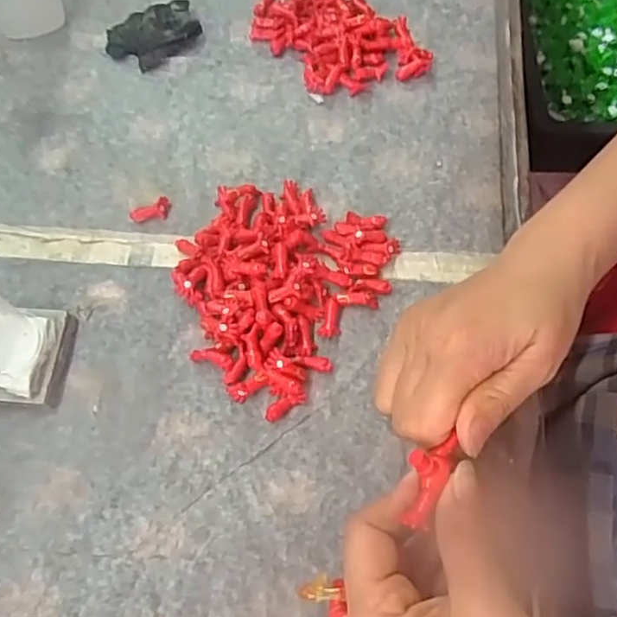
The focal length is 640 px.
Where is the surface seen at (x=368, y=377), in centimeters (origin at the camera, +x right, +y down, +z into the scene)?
(3.0, 3.4, 31.8)

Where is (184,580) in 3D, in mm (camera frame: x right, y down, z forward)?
(-54, 119, 279)

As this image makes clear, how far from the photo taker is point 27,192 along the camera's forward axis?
0.37m

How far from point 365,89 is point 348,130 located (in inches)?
1.30

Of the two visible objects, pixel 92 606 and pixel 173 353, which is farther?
pixel 173 353

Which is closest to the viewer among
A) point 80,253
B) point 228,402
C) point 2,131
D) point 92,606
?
point 92,606

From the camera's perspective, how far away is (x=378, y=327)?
33.2 cm

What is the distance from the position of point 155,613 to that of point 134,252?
18.3 centimetres

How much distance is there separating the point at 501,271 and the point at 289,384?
4.46 inches

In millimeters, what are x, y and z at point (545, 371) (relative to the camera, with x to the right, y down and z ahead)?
(99, 26, 264)

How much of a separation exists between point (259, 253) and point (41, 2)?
0.761ft

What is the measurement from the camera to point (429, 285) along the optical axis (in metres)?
0.34

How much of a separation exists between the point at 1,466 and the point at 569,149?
589 mm

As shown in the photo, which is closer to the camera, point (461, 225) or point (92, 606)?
point (92, 606)

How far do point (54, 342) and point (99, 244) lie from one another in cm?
6.5

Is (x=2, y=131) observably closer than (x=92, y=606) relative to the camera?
No

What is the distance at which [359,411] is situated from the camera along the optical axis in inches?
12.25

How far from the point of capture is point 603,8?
2.480 ft

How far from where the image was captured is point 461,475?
0.25 meters

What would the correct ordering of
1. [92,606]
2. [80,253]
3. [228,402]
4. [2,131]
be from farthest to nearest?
[2,131] > [80,253] > [228,402] > [92,606]

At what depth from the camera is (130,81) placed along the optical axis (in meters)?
0.41

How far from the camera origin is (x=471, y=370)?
0.844 ft

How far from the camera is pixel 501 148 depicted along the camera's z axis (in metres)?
0.38
